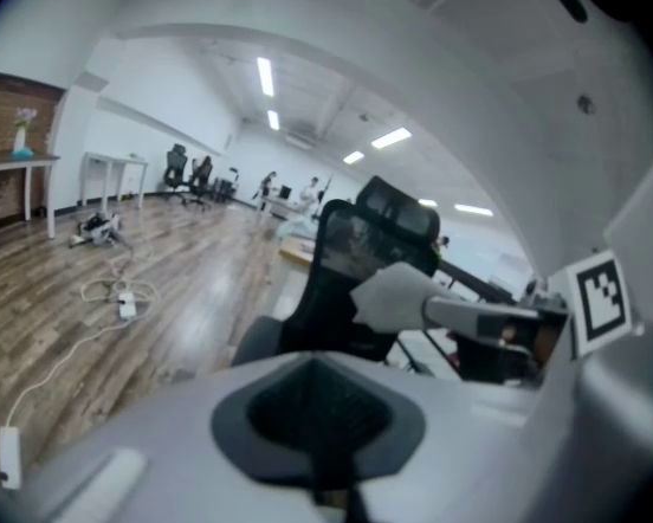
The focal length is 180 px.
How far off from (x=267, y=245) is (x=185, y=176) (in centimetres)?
283.8

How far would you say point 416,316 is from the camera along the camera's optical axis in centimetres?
17.6

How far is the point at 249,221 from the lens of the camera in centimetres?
392.0

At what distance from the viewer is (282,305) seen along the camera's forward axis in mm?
1730

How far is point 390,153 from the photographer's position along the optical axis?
4.506m

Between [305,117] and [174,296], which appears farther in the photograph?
[305,117]

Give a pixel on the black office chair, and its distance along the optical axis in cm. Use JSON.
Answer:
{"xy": [333, 273], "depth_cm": 61.6}

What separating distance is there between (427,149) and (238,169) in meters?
5.524

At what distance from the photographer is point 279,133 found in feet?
16.825

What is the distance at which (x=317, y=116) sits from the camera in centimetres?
421.2

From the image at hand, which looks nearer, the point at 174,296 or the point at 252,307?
the point at 174,296

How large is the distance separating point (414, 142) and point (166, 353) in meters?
5.336

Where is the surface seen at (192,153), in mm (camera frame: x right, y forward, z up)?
(-3265, 3321, 2744)

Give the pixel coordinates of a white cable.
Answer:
[79,341]

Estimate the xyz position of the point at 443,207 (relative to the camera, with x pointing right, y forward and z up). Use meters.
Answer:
(3.975, 5.445, 1.828)

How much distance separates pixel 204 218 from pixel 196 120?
8.020 feet

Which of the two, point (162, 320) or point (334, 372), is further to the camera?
point (162, 320)

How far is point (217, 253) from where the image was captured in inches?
74.90

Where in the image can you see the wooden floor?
(1, 318)

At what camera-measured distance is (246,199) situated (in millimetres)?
5350

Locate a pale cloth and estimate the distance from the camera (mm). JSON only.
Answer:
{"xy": [388, 298], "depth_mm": 193}
